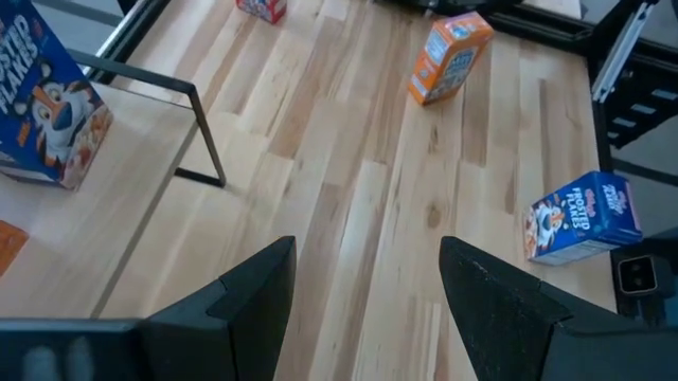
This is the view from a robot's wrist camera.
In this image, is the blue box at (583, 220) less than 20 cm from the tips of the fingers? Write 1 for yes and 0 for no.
0

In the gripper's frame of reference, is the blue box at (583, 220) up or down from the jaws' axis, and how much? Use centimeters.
down 9.7 cm

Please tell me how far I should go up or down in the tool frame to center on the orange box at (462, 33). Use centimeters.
up 9.8 cm

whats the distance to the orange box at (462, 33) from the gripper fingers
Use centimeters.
41.3 cm

